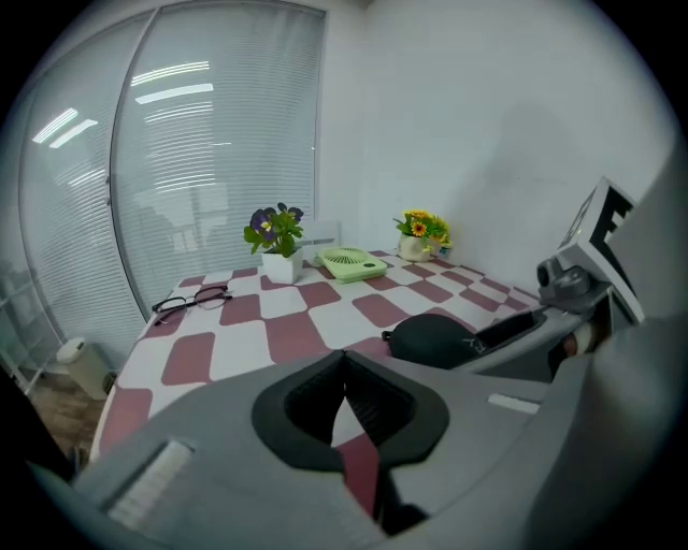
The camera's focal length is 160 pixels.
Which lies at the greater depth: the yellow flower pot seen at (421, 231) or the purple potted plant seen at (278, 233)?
Of the yellow flower pot seen at (421, 231) and the purple potted plant seen at (278, 233), the one with the larger depth is the yellow flower pot.

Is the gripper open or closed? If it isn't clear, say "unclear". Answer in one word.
Unclear

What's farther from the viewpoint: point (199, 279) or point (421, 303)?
Of point (199, 279) and point (421, 303), the camera is farther from point (199, 279).

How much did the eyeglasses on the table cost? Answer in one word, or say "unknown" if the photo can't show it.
Unknown

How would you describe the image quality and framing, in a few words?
Slightly soft, fisheye view with dark corners

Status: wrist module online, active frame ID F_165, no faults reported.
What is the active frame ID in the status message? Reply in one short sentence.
The active frame ID is F_165.

